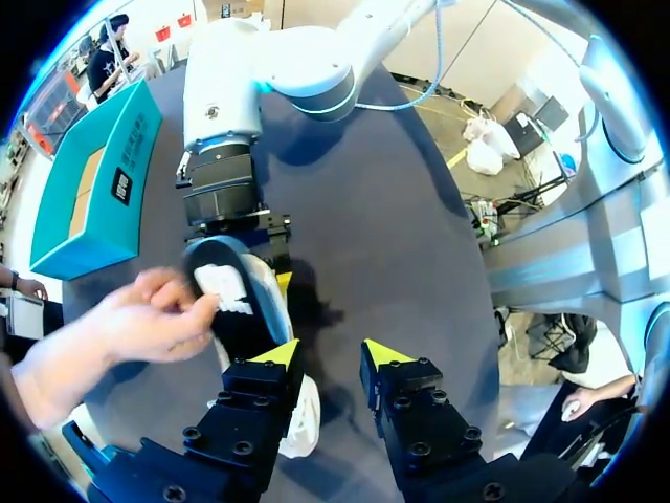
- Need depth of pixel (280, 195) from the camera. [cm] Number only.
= 34.3
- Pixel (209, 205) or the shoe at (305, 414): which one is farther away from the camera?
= shoe at (305, 414)
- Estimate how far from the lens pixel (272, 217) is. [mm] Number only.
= 238
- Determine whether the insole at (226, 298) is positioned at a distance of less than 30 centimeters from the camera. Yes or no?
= Yes
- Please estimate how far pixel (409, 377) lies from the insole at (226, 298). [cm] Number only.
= 16.5
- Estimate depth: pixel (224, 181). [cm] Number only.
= 19.5
